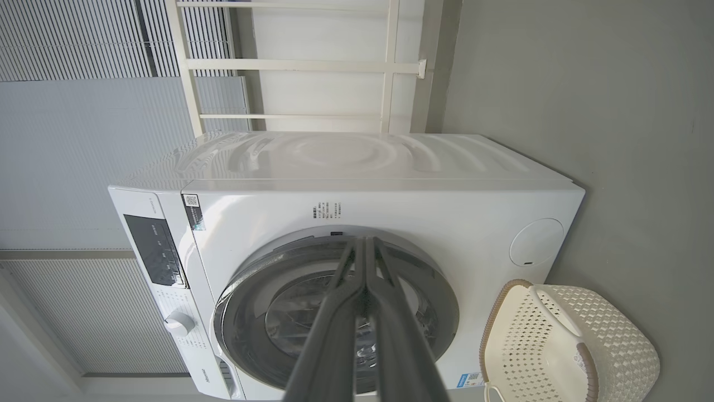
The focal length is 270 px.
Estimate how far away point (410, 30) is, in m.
1.050
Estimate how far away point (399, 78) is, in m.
1.122
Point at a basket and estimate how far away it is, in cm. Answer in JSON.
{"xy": [551, 344], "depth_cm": 51.9}
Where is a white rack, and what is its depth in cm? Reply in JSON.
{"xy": [387, 67], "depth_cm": 104.3}
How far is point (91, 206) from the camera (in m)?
1.269
